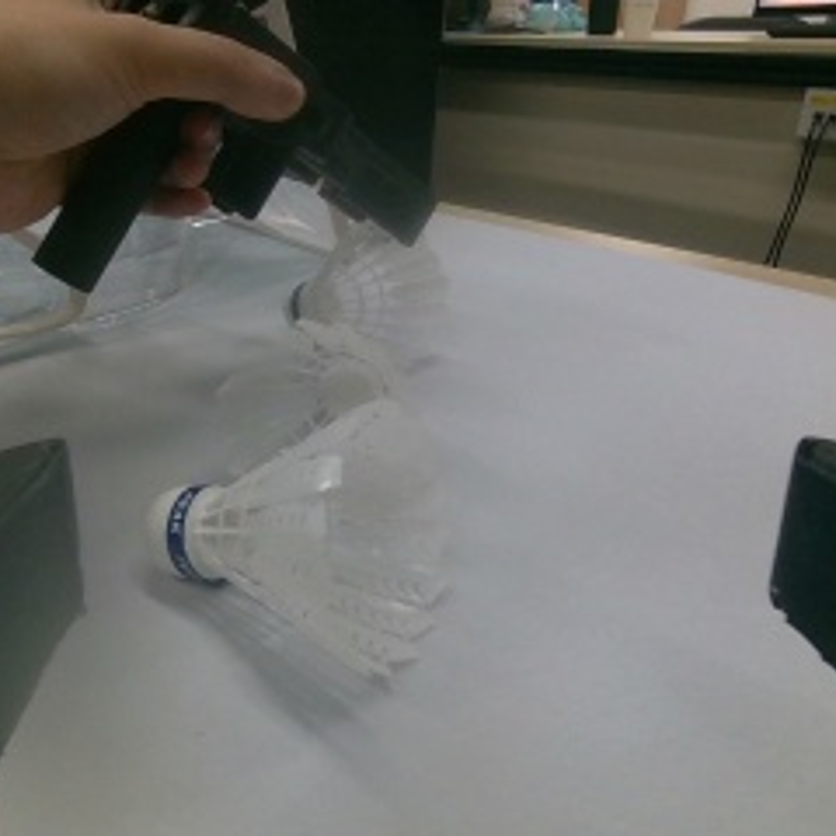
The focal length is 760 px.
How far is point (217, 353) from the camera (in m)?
0.351
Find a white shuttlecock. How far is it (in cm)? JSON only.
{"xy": [318, 531], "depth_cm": 16.1}
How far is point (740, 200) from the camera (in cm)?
147.6
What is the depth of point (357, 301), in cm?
32.5
